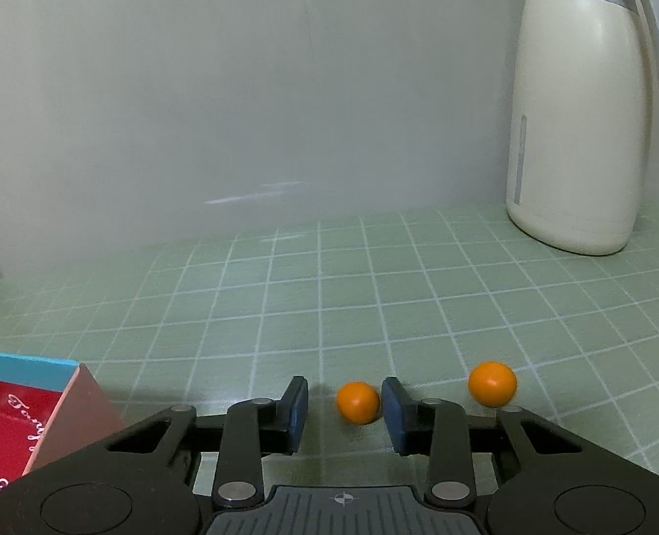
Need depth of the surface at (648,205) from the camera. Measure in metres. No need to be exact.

0.33 metres.

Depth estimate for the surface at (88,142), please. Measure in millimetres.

It's roughly 327 millimetres from the lens.

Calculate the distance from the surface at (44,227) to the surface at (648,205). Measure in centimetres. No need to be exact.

My estimate is 78 centimetres.

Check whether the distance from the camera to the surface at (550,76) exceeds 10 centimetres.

yes

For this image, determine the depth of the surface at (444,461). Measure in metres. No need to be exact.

Roughly 0.07 metres.

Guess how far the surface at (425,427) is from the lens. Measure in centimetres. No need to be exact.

Approximately 9 centimetres.

